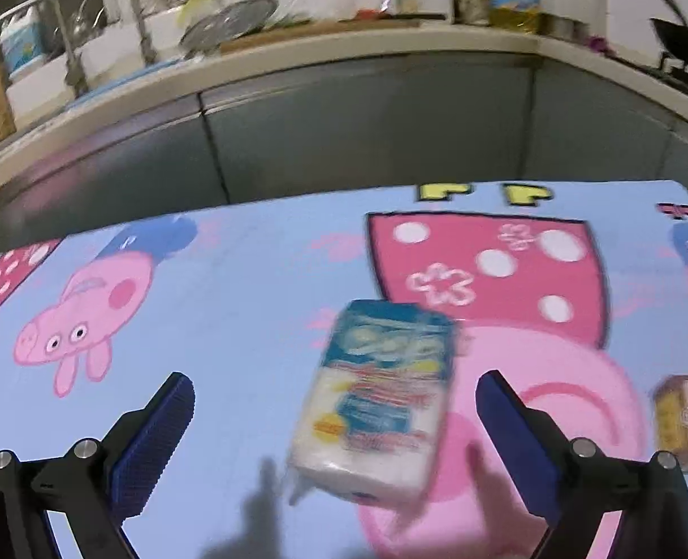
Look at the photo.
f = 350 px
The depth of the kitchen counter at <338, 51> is 49 cm.
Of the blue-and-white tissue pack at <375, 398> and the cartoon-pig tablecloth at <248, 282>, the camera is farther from the cartoon-pig tablecloth.
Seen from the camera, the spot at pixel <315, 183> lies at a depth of 65 cm.
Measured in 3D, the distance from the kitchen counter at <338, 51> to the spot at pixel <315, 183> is 26 cm.
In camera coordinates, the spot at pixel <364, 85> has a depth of 56 cm.
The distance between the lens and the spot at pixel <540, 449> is 7 cm.
